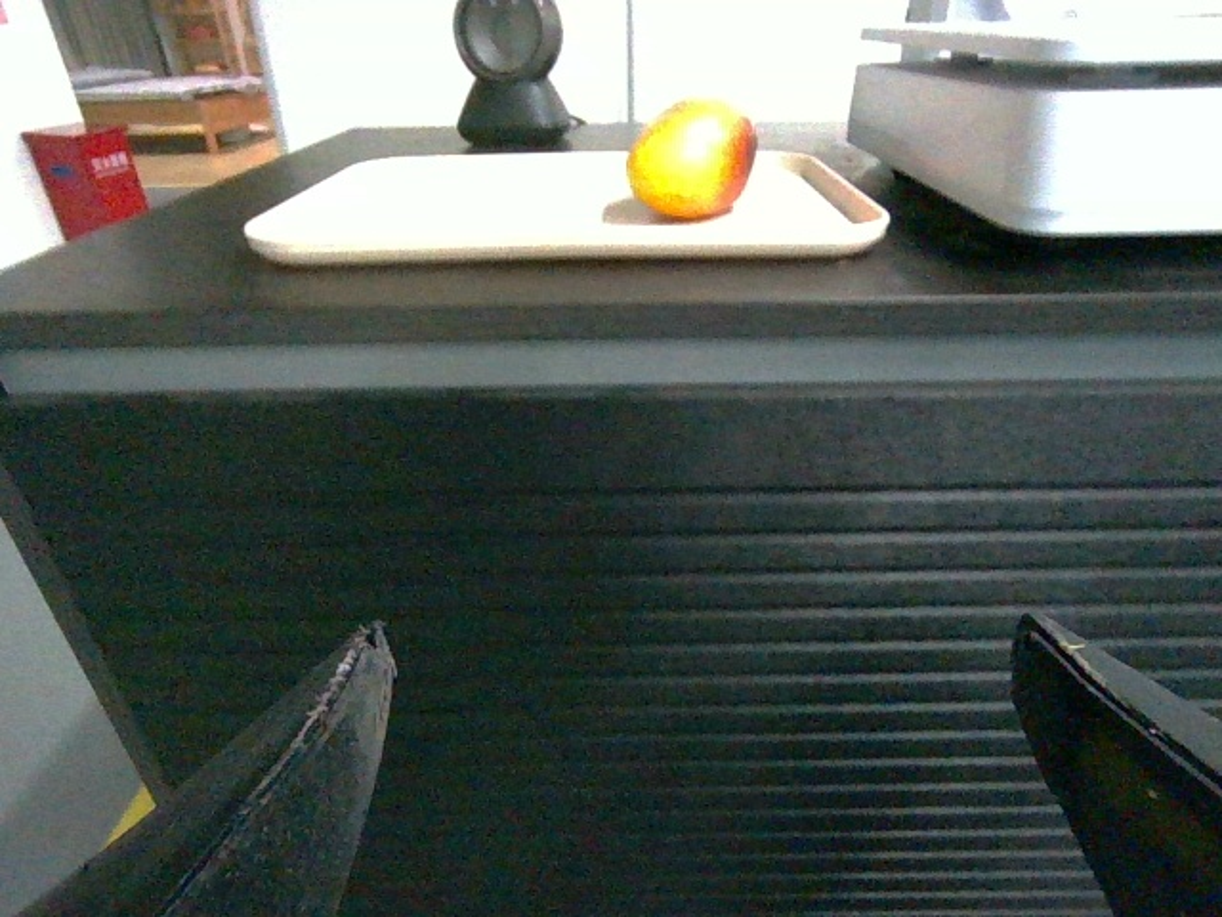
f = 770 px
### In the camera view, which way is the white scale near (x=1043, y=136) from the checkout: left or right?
Right.

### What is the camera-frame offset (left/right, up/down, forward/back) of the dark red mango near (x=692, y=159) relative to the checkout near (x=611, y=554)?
Right: 0.039 metres; up: 0.194 metres; forward: 0.027 metres.

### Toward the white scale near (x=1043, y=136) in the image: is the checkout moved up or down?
Up.

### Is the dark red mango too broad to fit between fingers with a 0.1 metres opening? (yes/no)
No.

